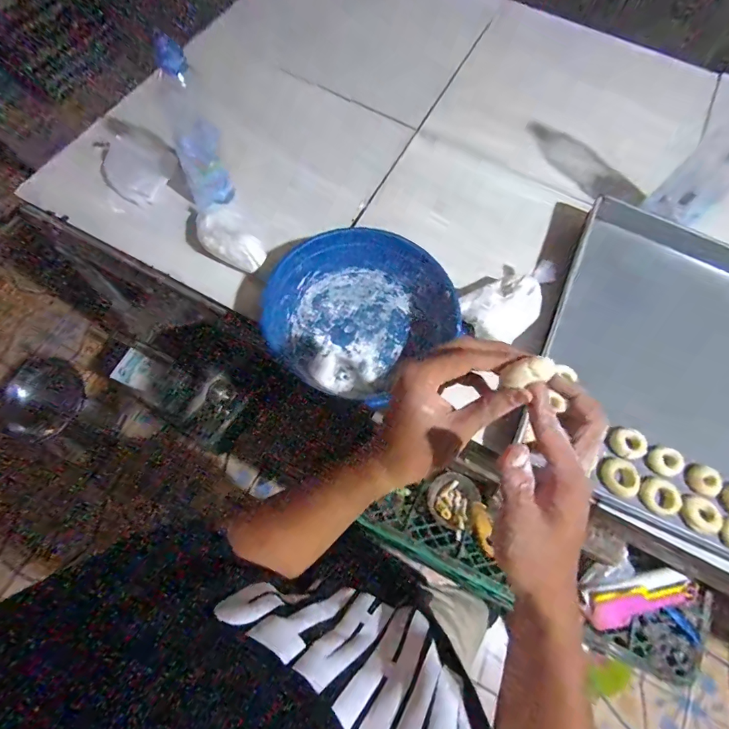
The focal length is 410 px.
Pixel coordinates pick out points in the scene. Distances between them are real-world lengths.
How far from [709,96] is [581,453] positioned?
61.4 centimetres

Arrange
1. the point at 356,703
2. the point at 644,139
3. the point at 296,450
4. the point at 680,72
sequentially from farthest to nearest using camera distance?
the point at 644,139, the point at 680,72, the point at 296,450, the point at 356,703

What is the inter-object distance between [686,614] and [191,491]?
2.623ft

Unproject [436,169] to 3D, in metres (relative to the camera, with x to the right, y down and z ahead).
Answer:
(0.130, -0.352, 0.745)

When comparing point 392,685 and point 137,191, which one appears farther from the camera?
point 137,191

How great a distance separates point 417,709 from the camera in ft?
0.907

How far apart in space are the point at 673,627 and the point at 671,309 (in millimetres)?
527

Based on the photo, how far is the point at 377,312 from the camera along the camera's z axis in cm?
64.2

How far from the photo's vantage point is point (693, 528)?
558mm

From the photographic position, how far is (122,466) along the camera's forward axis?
336 millimetres

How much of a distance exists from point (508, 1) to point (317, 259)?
18.15 inches

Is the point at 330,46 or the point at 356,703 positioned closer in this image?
the point at 356,703

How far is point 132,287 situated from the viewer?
1.274 ft

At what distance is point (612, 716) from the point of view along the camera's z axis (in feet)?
4.301

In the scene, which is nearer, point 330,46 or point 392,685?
point 392,685

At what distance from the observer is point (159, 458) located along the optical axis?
37.1 cm

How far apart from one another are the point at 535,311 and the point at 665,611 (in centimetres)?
54.8

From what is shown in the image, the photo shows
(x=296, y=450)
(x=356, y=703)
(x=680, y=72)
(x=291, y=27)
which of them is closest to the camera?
(x=356, y=703)

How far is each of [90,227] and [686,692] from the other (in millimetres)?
2020

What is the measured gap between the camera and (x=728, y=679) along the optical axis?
52.74 inches

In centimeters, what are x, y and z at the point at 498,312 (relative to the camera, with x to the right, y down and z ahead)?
(19.6, -7.6, 60.1)

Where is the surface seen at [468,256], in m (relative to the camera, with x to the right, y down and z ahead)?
(0.187, -0.193, 0.742)

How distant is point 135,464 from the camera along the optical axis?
1.142 feet
